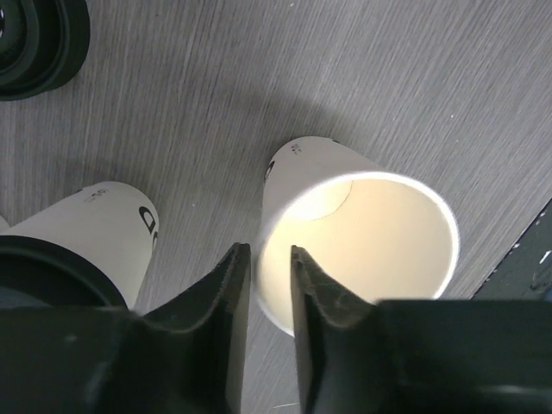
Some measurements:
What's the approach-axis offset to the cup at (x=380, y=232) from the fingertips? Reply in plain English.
3.3 centimeters more.

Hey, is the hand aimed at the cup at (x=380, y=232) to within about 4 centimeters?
no

